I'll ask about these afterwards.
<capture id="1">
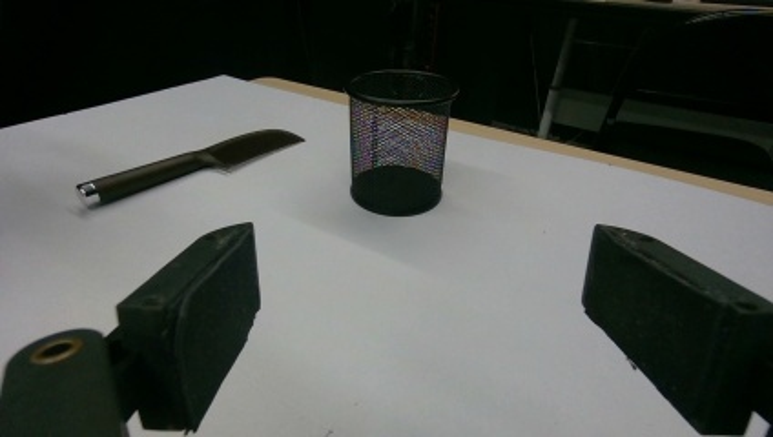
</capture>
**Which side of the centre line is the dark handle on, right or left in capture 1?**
left

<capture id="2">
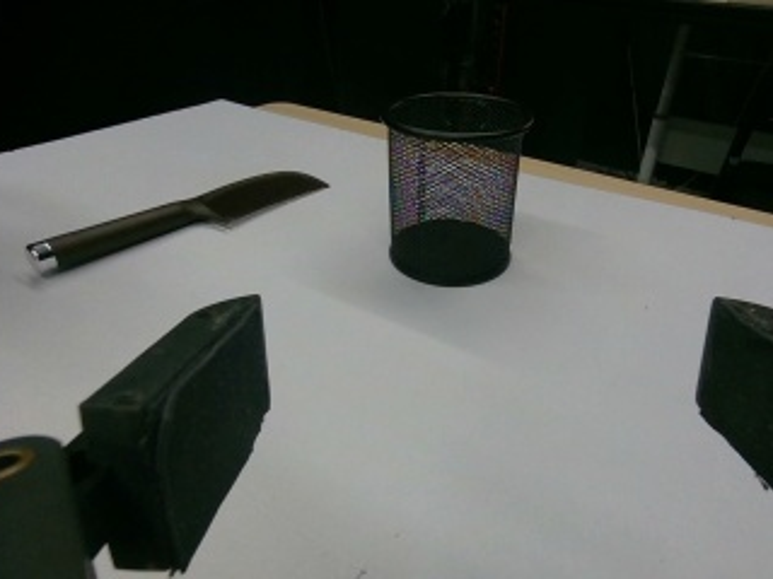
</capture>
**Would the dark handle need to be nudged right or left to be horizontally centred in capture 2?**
right

